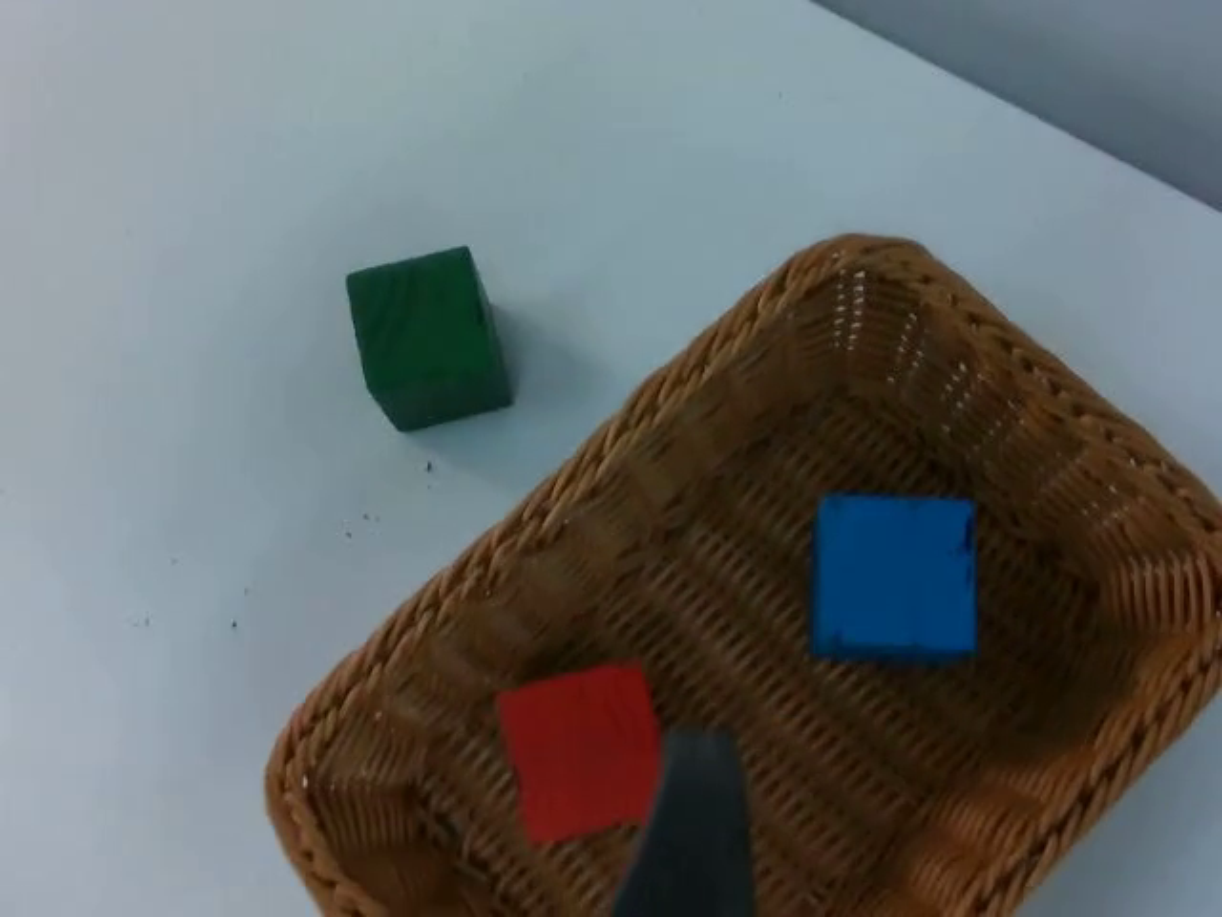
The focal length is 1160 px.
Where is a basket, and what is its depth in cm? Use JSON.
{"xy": [919, 791], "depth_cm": 40.9}
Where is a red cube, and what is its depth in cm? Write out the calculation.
Position in the image: (583, 740)
Edges: (568, 676), (603, 828)
Span in pixels = sqrt((603 - 568)^2 + (828 - 676)^2) = 156 px
Actual span: about 4.8 cm
Distance = focal length * actual span / span in pixels = 1160 * 4.8 / 156 = 35.7 cm
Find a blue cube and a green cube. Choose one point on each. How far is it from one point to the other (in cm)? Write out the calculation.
Blue cube: pixel (892, 591), depth: about 37.7 cm
Green cube: pixel (422, 316), depth: about 43.0 cm
Gap in the image plane: about 18.8 cm
Depth gap = 43.0 - 37.7 = 5.3 cm
Total distance = sqrt(gap in the image plane^2 + depth gap^2) = sqrt(18.8^2 + 5.3^2) = 19.5 cm
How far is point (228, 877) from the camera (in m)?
0.425
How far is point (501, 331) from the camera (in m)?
0.481
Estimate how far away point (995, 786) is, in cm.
39.0
